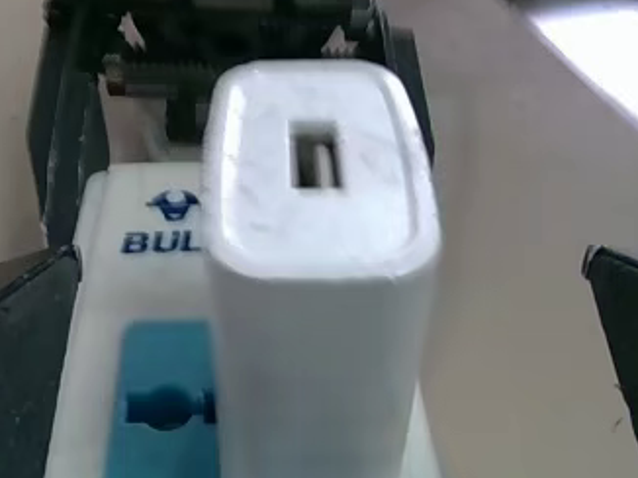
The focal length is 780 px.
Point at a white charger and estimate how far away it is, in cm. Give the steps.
Pixel: (318, 292)
Edges: (212, 297), (431, 297)
Apparent span = 431 − 212 = 219 px
True span ≈ 2.4 cm
Distance = focal length × true span / apparent span = 780 × 2.4 / 219 = 8.5 cm
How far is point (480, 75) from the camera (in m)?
0.262
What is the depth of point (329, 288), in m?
0.083
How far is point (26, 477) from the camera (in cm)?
8.5
